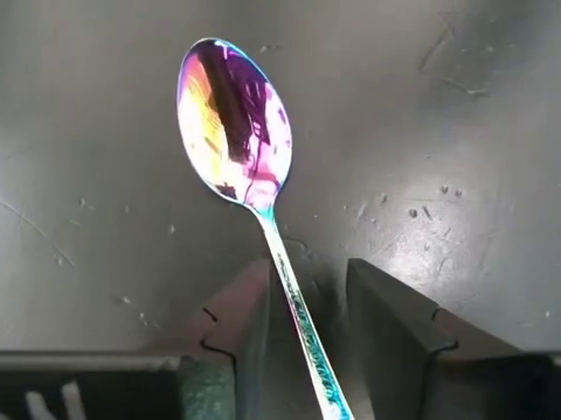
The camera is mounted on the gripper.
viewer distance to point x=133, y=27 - 0.146 m
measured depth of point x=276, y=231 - 0.130 m
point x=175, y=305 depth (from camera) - 0.128 m
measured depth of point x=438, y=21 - 0.145 m
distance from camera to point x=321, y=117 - 0.139 m
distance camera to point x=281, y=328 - 0.121 m
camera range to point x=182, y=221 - 0.134 m
